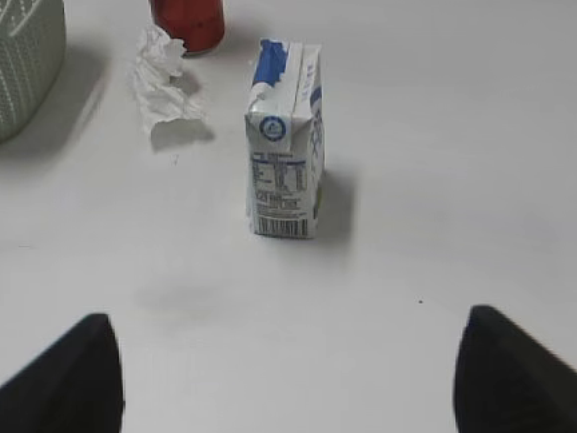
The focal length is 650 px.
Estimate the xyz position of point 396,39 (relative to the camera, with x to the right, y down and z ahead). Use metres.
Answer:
(0.085, -0.140, 0.522)

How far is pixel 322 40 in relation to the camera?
20.65 inches

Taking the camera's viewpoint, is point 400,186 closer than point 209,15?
Yes

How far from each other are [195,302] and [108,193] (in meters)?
0.105

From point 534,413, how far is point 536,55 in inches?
18.60

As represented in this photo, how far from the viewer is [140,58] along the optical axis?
1.561 ft

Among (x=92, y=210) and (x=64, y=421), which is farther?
(x=92, y=210)

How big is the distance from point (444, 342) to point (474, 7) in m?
0.316

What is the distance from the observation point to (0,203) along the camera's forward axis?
0.426 m

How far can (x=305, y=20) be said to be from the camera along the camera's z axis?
0.541 m

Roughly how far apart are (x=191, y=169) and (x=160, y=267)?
0.081 meters

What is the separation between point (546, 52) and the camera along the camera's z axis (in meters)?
0.508

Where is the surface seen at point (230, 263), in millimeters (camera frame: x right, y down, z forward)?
(-35, 28, 392)

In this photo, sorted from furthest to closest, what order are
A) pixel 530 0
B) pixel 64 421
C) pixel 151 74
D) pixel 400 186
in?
pixel 530 0 > pixel 151 74 > pixel 400 186 > pixel 64 421

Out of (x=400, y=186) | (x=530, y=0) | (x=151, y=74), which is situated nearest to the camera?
(x=400, y=186)

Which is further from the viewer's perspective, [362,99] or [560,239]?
[362,99]

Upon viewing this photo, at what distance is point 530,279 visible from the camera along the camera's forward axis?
1.246ft

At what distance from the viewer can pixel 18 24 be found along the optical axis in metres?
0.445

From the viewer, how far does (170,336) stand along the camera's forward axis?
363mm

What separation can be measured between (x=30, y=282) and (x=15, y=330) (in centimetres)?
3.2

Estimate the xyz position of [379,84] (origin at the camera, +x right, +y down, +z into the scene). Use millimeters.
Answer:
(68, -98, 490)

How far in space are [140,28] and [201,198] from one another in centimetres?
19.1

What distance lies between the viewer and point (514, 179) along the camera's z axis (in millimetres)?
428
